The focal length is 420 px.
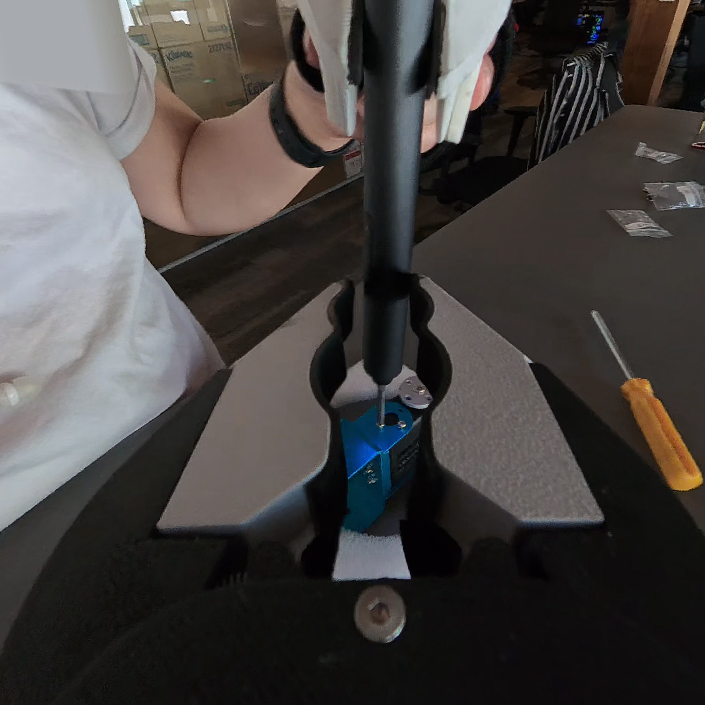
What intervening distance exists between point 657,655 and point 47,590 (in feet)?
0.25

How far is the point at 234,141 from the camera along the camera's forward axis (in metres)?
0.33

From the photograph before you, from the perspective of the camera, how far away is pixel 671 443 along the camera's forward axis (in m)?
0.22

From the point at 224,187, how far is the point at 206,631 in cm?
35.2

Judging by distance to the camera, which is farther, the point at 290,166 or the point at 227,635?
the point at 290,166

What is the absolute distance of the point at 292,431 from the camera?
0.268 feet

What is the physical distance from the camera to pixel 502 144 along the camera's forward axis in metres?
3.58

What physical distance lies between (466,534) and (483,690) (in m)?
0.03

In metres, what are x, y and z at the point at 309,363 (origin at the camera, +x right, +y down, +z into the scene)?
(-0.009, 0.002, 0.098)

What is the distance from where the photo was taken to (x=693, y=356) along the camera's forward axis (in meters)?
0.28

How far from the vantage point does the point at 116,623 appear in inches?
2.30

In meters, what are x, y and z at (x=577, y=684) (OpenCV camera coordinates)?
(0.024, 0.035, 0.046)

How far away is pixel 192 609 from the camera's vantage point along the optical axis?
0.181 feet

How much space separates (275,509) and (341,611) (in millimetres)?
20

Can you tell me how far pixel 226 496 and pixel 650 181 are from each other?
0.62m

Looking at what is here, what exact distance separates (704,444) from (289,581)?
277 millimetres

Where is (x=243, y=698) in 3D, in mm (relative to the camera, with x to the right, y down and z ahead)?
(-11, 35, 48)

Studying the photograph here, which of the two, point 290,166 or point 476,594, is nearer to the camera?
point 476,594

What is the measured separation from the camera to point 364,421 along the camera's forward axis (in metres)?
0.21

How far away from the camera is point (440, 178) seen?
74.84 inches
